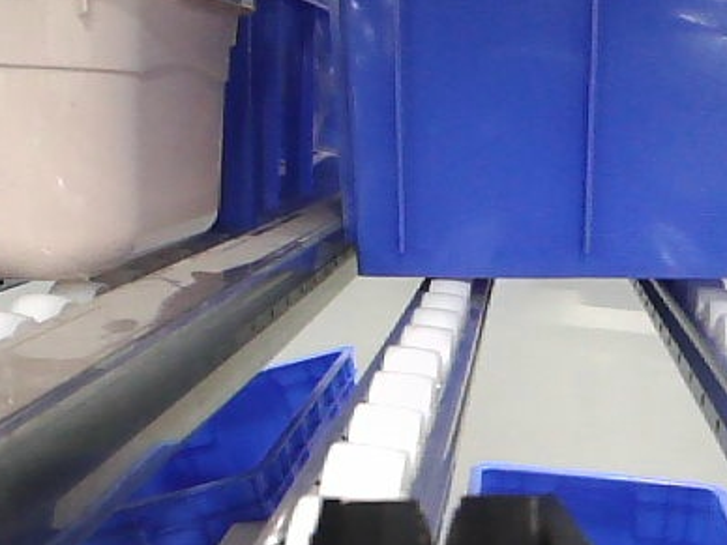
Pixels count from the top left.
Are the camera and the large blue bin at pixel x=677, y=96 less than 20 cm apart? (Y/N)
N.
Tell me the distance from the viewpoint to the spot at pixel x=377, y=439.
29.4 cm.
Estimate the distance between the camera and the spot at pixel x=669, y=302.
49.9 cm.
